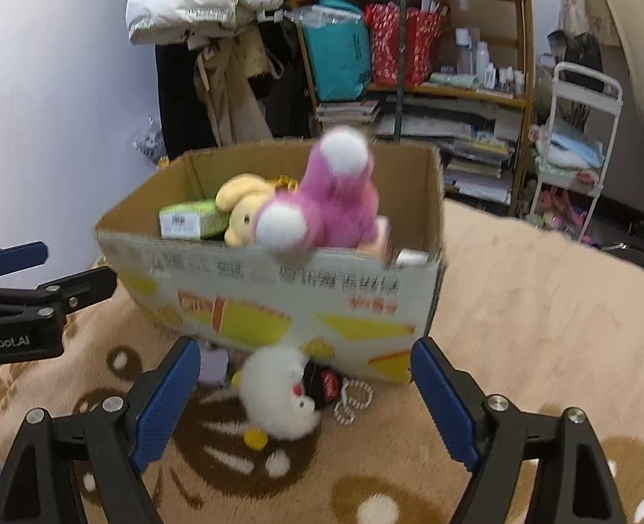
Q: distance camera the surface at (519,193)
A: 81.7 centimetres
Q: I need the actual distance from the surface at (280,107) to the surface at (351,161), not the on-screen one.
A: 102.7 centimetres
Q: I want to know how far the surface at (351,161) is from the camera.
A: 11.9 centimetres
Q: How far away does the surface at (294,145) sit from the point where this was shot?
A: 24.9 centimetres
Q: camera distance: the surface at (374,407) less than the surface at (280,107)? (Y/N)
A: Y
